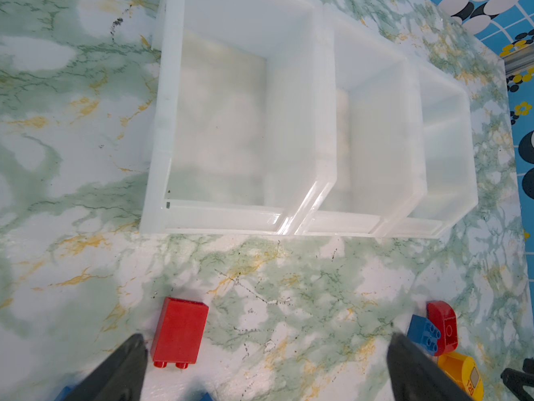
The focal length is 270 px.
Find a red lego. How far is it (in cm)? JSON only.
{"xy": [179, 330], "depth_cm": 20.0}
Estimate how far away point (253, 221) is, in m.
0.21
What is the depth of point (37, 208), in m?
0.18
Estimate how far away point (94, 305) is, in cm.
18.8
